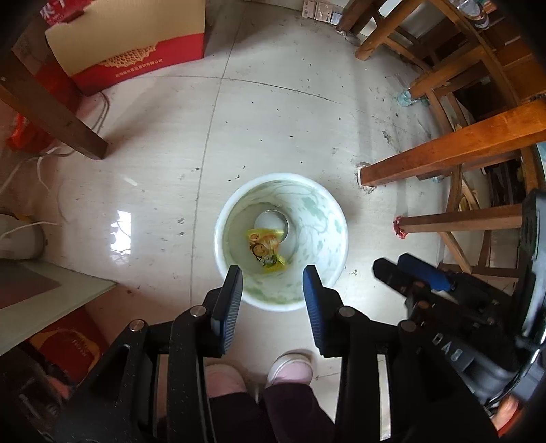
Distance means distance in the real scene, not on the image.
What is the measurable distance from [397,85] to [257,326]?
93.2cm

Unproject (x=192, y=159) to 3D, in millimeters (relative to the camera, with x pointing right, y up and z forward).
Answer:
(-169, 127, 407)

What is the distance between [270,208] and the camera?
42.6cm

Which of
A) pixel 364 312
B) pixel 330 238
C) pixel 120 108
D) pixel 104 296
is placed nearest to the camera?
pixel 330 238

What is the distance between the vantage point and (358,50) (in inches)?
20.52

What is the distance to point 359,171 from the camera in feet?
1.645

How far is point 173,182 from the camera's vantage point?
1.295ft

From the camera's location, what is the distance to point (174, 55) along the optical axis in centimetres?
36.4

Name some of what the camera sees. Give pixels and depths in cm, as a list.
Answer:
- yellow wrapper (265,248): 41.3 cm
- white bin (281,300): 26.8 cm

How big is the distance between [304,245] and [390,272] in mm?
263

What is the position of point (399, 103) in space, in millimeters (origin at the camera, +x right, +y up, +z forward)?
(461, 423, 574)

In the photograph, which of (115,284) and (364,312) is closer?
(115,284)

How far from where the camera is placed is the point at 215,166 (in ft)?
1.370

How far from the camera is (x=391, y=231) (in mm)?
517

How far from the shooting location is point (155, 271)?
0.375m

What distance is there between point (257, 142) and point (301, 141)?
107 mm

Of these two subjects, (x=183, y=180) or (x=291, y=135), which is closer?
(x=183, y=180)

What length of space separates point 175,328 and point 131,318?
44.0cm
